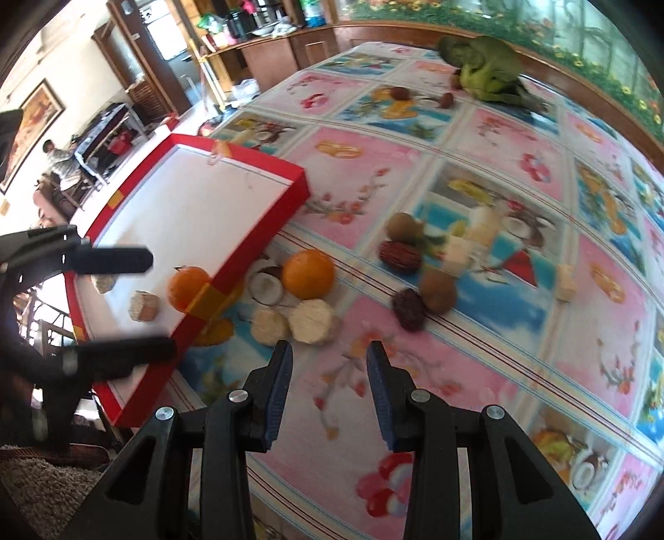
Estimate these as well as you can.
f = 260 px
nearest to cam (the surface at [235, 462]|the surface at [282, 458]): the surface at [235, 462]
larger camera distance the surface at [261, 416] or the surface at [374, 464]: the surface at [374, 464]
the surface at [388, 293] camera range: 16 cm
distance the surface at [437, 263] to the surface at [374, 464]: 13 cm
